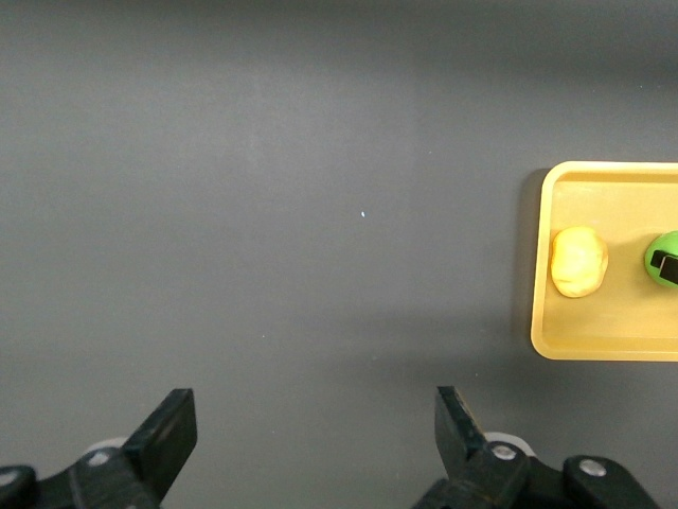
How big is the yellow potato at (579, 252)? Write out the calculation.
Physical span: about 9.0 cm
Edges: (579, 226), (579, 296)
Span in pixels = 296 - 226 = 70 px
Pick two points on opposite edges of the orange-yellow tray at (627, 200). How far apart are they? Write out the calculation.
Physical span: about 26.2 cm
Edges: (604, 162), (604, 358)
Span in pixels = 358 - 162 = 196 px
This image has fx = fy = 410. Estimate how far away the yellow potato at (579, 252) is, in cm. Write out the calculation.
Distance from the camera = focal length * physical span / span in pixels = 410 * 9.0 / 70 = 52.7 cm
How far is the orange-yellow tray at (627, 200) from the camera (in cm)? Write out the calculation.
Distance from the camera = focal length * physical span / span in pixels = 410 * 26.2 / 196 = 54.8 cm
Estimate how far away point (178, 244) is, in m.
0.569
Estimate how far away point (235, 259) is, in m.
0.571
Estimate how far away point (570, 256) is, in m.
0.519
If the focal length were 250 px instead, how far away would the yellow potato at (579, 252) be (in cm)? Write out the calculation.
Distance from the camera = focal length * physical span / span in pixels = 250 * 9.0 / 70 = 32.1 cm
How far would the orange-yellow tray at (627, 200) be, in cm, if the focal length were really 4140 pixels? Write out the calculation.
Distance from the camera = focal length * physical span / span in pixels = 4140 * 26.2 / 196 = 553.4 cm
